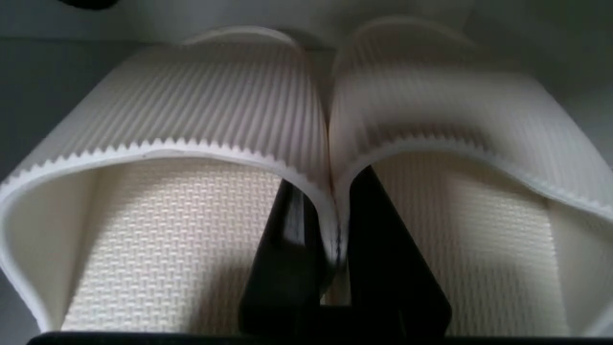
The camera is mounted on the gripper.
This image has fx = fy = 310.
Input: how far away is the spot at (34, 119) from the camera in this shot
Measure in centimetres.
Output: 19.2
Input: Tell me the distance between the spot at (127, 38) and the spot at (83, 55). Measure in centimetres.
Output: 3.2
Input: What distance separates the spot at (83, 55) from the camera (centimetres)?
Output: 21.5
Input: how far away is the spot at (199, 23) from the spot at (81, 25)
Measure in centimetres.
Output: 8.1
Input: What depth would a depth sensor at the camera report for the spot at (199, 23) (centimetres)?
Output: 20.7
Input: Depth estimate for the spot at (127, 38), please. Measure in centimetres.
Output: 21.6
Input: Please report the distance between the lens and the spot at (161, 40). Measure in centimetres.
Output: 21.6
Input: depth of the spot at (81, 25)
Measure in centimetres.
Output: 21.0
